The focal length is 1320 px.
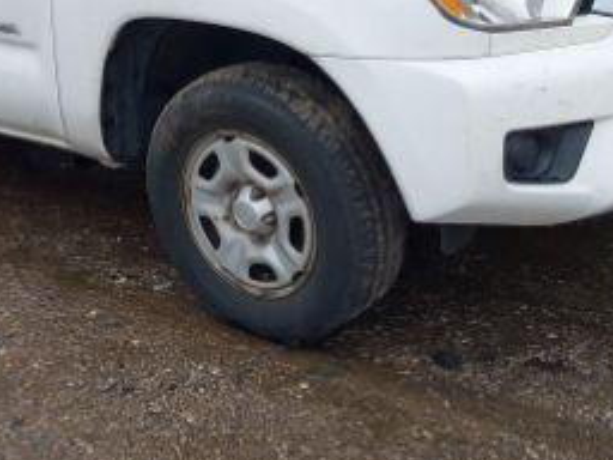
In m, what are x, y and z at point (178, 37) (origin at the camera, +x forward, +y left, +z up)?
(3.70, 0.36, 0.55)

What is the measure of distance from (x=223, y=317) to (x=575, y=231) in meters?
1.31

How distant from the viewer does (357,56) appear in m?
3.14

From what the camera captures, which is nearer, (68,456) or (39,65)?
(68,456)

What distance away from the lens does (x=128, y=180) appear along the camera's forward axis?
16.8 ft

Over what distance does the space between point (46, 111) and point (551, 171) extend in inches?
62.0

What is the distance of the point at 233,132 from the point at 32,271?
1.17 meters

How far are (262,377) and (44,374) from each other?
607 millimetres

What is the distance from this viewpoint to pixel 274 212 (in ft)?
11.6

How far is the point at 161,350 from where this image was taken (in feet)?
12.3

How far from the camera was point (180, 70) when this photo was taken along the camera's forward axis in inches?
152

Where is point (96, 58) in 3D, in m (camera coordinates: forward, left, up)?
(3.69, 0.59, 0.48)

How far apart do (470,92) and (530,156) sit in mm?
239

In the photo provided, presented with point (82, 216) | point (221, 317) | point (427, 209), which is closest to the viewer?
point (427, 209)

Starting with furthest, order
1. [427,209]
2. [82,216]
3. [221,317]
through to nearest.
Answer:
[82,216], [221,317], [427,209]

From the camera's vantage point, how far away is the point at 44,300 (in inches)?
162

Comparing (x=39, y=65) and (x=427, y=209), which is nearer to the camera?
(x=427, y=209)

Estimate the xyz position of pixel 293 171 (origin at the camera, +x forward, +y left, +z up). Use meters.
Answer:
(3.39, 0.03, 0.15)

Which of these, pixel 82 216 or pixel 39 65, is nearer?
pixel 39 65

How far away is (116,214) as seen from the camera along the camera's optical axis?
4789 millimetres

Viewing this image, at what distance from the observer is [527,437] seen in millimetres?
3297

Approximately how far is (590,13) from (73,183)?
2.55m

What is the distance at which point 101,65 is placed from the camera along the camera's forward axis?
3696mm
